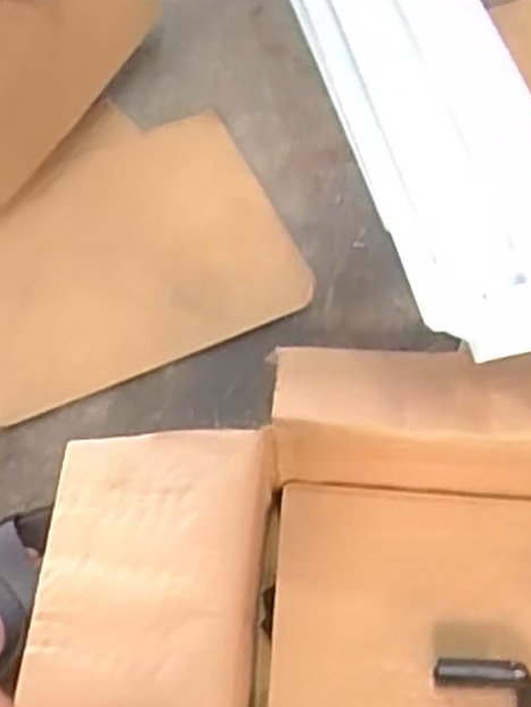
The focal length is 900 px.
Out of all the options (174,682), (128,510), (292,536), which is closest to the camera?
(174,682)

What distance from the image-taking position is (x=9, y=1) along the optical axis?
0.825 meters

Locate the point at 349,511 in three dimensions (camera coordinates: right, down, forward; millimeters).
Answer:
(60, 113, 655)

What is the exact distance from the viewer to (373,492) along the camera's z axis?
663 millimetres

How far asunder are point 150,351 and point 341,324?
0.167 m

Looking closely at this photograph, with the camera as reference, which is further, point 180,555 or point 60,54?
point 60,54

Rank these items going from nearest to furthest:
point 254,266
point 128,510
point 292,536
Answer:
1. point 128,510
2. point 292,536
3. point 254,266

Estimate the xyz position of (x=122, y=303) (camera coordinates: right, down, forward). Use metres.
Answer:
(-0.126, -0.044, 0.786)

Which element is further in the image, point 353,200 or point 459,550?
point 353,200

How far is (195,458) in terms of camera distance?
1.899 feet

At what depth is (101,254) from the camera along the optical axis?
2.674 feet

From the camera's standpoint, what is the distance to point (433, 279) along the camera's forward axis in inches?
22.20

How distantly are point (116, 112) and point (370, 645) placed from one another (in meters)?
0.582

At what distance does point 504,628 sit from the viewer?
0.619 m

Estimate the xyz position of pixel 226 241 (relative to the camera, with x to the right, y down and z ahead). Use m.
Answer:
(-0.036, -0.103, 0.819)

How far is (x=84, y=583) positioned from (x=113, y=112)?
1.756 ft

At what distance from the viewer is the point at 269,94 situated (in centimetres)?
92.2

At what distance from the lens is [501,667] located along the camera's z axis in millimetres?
581

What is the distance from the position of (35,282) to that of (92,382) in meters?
0.130

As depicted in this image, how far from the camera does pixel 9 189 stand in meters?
0.882

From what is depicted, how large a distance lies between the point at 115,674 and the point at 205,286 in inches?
14.66

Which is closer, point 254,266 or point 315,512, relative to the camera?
point 315,512

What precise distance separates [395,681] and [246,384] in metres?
0.263
